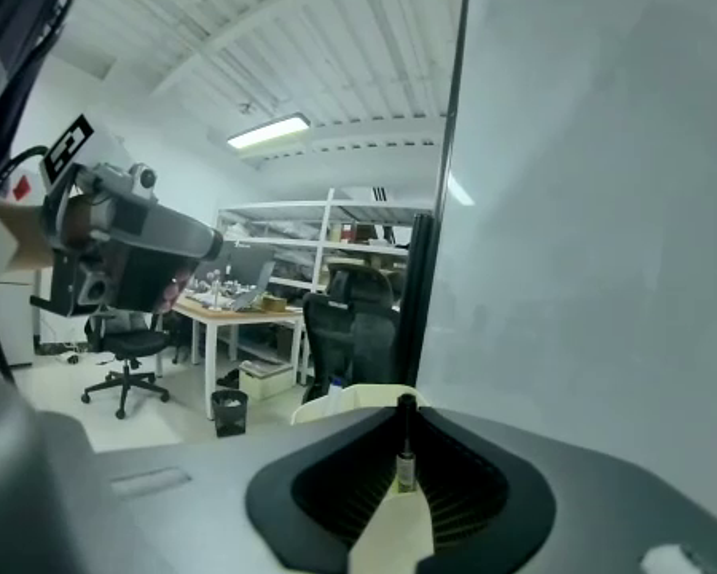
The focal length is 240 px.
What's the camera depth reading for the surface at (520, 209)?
About 12.6 cm
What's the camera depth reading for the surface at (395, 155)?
About 267.0 cm
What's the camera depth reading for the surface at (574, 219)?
About 8.8 cm
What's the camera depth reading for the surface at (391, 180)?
About 274.7 cm
